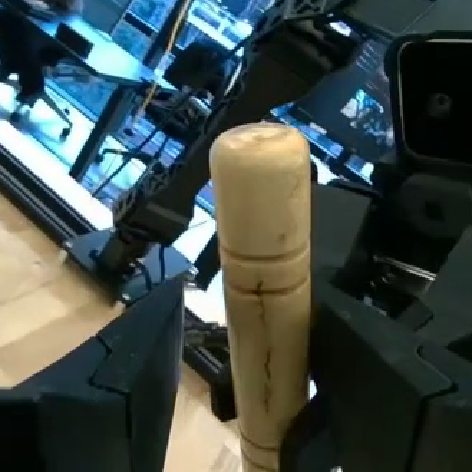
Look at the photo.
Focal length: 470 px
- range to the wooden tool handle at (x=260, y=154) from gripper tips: 47 mm
